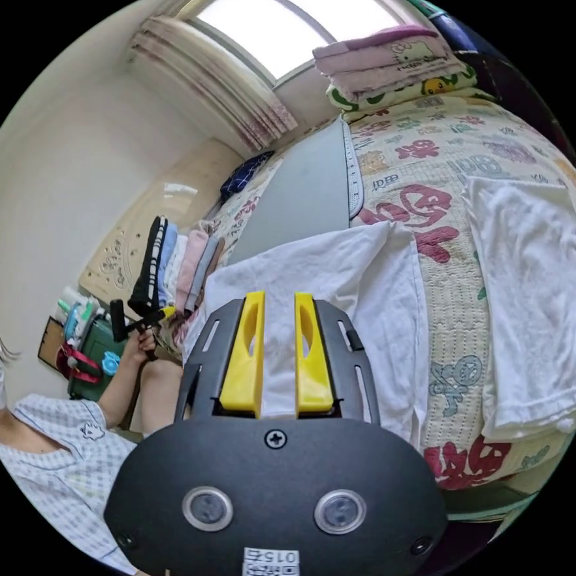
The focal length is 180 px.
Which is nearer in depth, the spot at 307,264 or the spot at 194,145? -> The spot at 307,264
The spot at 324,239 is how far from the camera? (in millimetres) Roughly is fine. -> 343 millimeters
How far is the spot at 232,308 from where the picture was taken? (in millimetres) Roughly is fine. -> 99 millimeters
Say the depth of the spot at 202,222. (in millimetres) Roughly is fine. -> 1119 millimeters
